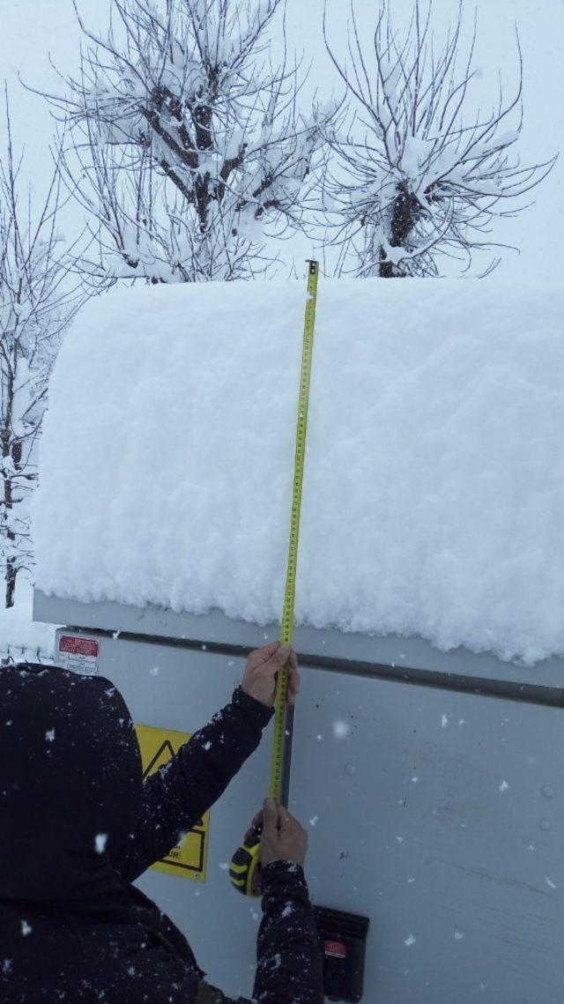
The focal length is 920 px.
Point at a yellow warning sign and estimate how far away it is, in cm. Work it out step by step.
Pixel: (197, 836)
Opposite edges: (150, 725), (194, 880)
Apparent span = sqrt((194 - 150)^2 + (880 - 725)^2) = 161 px
Actual span ≈ 24.9 cm
Depth = focal length * actual span / apparent span = 920 * 24.9 / 161 = 142.3 cm
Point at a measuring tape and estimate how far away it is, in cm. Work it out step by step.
Pixel: (284, 717)
Opposite edges: (254, 894), (315, 261)
Apparent span = sqrt((315 - 254)^2 + (894 - 261)^2) = 636 px
Actual span ≈ 90.2 cm
Depth = focal length * actual span / apparent span = 920 * 90.2 / 636 = 130.5 cm
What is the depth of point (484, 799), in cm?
121.7
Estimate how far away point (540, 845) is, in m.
1.19
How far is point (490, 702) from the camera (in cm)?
121.0
